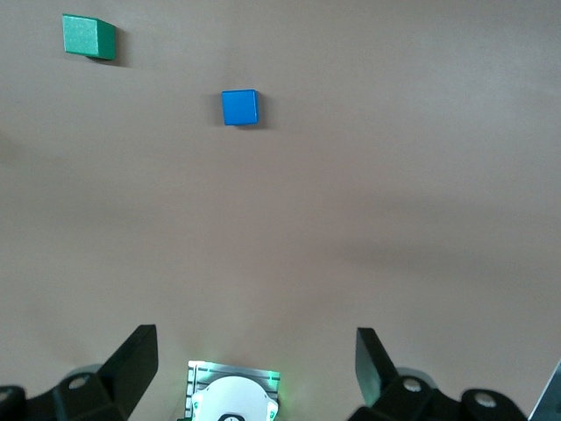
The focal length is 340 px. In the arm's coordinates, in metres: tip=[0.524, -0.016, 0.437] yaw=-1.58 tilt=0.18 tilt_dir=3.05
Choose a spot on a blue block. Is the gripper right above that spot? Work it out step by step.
Blue block: pixel (240, 105)
Spot straight below the gripper: (277, 172)
Gap right in the image ≈ -0.052 m
Gap up in the image ≈ 0.110 m
Image right, in the arm's axes = (cos(yaw), sin(yaw)) = (cos(-1.58), sin(-1.58)) = (-0.009, -1.000)
Image up, in the arm's axes = (-sin(yaw), cos(yaw)) = (1.000, -0.009)
Move = gap right * image right + gap up * image up = -0.052 * (-0.009, -1.000) + 0.110 * (1.000, -0.009) = (0.110, 0.051) m
Target = tip + move = (0.524, -0.016) + (0.110, 0.051) = (0.634, 0.035) m
Length of the move = sqrt(0.110^2 + 0.051^2) = 0.121 m
Lined up (within 0.02 m)? 0.121 >= 0.02, so no
